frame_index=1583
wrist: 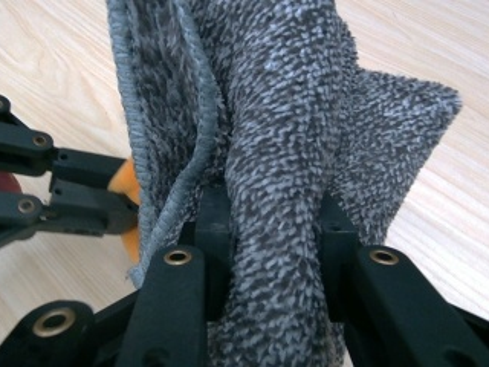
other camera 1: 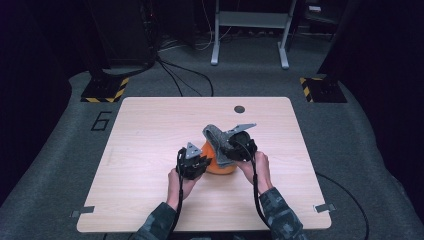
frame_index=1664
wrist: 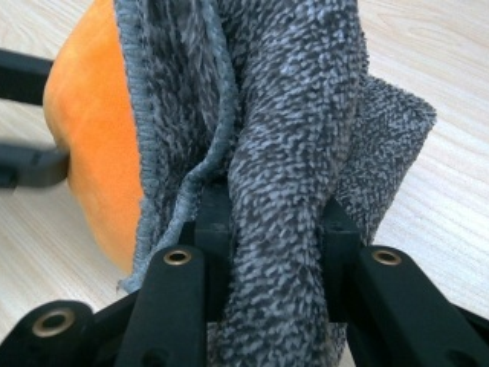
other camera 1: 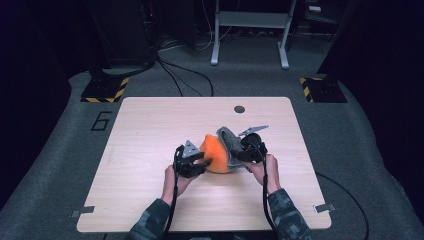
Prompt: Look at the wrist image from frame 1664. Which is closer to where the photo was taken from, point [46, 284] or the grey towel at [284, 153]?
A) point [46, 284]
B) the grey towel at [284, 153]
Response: B

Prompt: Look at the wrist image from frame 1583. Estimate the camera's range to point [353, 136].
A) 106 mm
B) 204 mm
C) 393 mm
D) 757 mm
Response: A

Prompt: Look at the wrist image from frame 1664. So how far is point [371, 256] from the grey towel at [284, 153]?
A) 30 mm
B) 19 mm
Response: A

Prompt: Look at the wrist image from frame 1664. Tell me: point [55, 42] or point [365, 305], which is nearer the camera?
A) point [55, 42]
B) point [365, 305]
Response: B

